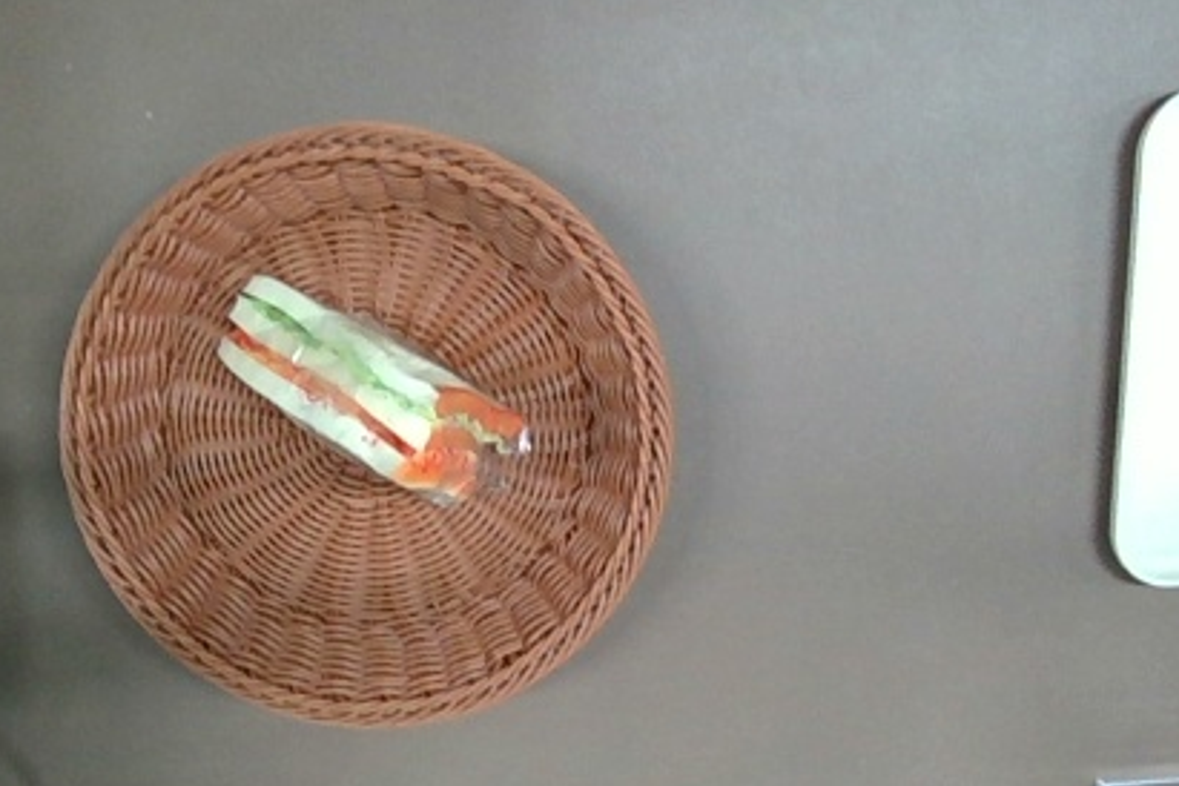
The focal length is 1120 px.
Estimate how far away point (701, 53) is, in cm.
55.9
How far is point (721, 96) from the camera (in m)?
0.56
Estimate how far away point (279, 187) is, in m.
0.52
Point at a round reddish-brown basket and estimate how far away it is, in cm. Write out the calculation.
Location: (328, 595)
Edges: (61, 424), (669, 424)
Size in the image = 669 - 61 = 608 px
Actual size ≈ 29.5 cm
Depth = focal length × actual size / size in the image = 1120 × 29.5 / 608 = 54.3 cm
